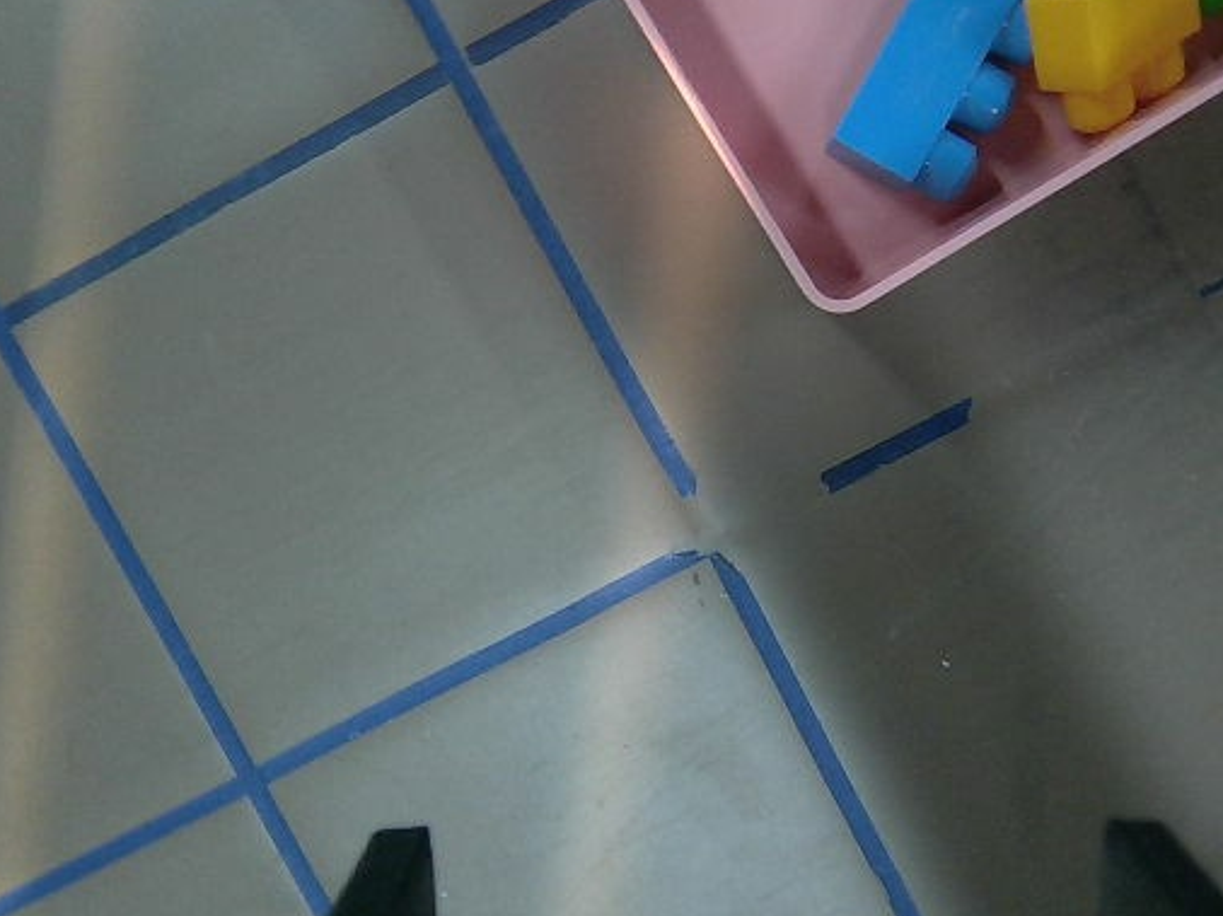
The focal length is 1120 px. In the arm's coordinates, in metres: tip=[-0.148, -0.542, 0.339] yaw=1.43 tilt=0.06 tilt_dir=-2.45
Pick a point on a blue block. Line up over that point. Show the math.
Blue block: pixel (931, 83)
Spot straight below the gripper: (750, 513)
Gap right in the picture: about 0.074 m
Gap up in the picture: about 0.181 m
Picture right, in the arm's axes = (cos(yaw), sin(yaw)) = (cos(1.43), sin(1.43)) = (0.140, 0.990)
Picture up, in the arm's axes = (-sin(yaw), cos(yaw)) = (-0.990, 0.140)
Move = gap right * picture right + gap up * picture up = 0.074 * (0.140, 0.990) + 0.181 * (-0.990, 0.140) = (-0.169, 0.099) m
Goal = tip + move = (-0.148, -0.542) + (-0.169, 0.099) = (-0.317, -0.443) m
Length of the move = sqrt((-0.169)^2 + 0.099^2) = 0.196 m
Lined up before moving (within 0.02 m)? 0.196 >= 0.02, so no
